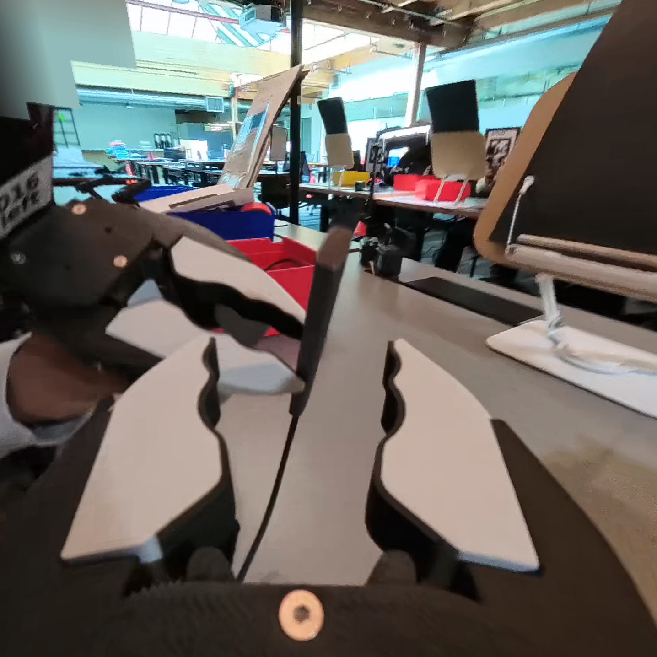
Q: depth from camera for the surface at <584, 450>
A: About 14.0 in.
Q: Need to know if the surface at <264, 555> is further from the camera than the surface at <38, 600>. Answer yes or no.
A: Yes.
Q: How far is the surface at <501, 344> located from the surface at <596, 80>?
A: roughly 12.7 in
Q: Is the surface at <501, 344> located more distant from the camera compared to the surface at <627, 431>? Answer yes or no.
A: Yes.
